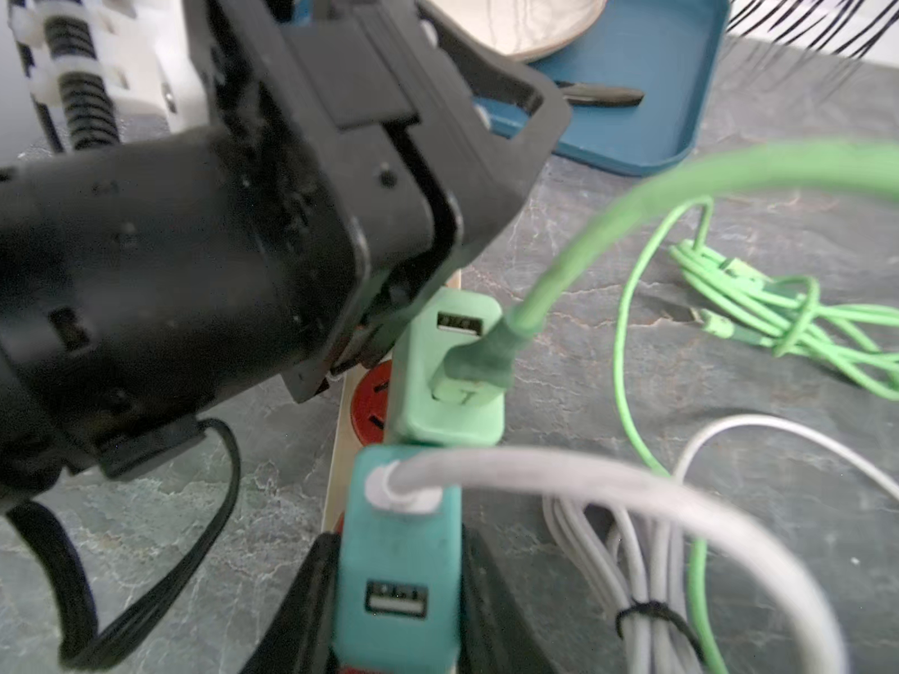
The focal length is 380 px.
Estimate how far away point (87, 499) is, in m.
0.16
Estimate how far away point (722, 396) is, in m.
0.17
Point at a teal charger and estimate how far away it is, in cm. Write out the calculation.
Location: (379, 605)
Edge pixels: (339, 558), (461, 561)
Size in the image = √((461 - 339)² + (561 - 558)²) = 122 px
Real size ≈ 2.4 cm
Depth = focal length × real size / size in the image = 380 × 2.4 / 122 = 7.5 cm
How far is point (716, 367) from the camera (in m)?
0.17
